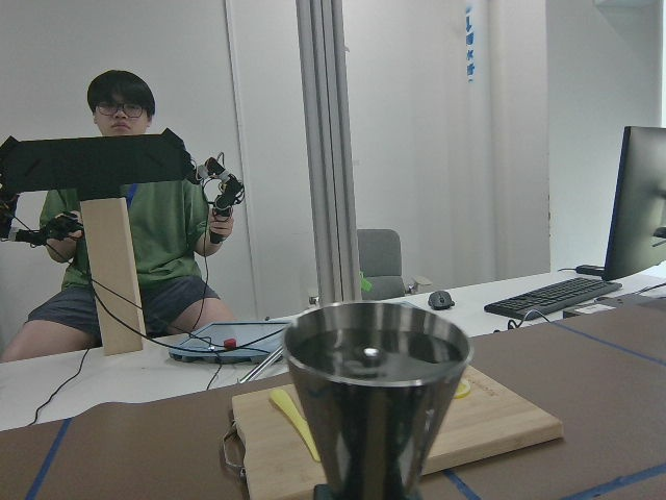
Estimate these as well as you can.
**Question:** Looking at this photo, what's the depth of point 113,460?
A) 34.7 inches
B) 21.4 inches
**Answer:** B

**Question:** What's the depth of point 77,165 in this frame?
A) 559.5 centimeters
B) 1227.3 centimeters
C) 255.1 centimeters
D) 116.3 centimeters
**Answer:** D

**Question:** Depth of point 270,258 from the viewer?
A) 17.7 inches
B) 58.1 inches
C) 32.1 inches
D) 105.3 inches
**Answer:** D

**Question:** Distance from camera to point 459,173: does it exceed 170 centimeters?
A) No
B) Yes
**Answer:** B

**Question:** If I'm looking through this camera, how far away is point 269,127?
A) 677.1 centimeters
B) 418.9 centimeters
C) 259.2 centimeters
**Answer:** C

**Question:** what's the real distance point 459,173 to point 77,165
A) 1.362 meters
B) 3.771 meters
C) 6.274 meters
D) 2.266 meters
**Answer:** D

